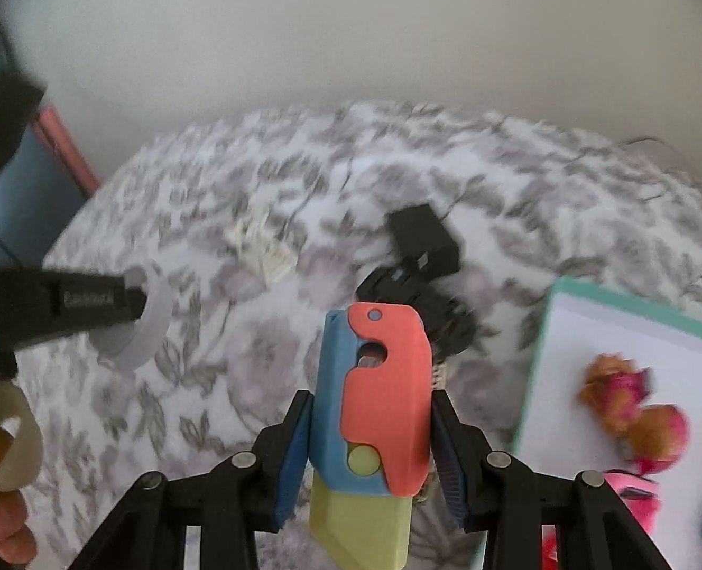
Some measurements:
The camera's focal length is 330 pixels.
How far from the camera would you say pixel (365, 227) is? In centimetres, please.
26.8 centimetres.

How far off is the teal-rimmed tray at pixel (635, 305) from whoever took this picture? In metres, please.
0.144 metres.

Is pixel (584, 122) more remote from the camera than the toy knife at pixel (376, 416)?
Yes.

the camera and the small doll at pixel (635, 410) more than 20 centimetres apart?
No.

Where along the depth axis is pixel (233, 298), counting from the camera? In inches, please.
10.1 inches.

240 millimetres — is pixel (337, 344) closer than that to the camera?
Yes.

